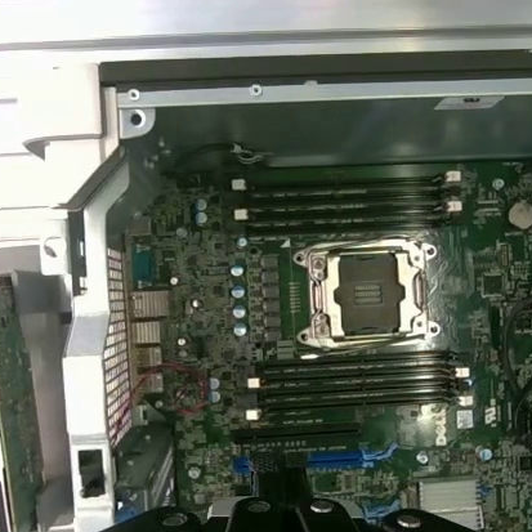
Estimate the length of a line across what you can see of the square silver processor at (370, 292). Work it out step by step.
Real size ≈ 8.3 cm
Endpoints: (310, 297), (426, 289)
Size in the image = √((426 − 310)² + (297 − 289)²) = 116 px
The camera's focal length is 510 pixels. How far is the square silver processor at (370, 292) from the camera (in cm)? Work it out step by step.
Depth = focal length × real size ÷ size in the image = 510 × 8.3 ÷ 116 = 36.5 cm
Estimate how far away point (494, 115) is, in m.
0.267
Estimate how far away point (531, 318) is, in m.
0.359
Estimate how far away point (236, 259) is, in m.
0.358
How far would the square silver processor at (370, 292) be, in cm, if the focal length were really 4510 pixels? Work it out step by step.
Depth = focal length × real size ÷ size in the image = 4510 × 8.3 ÷ 116 = 322.7 cm
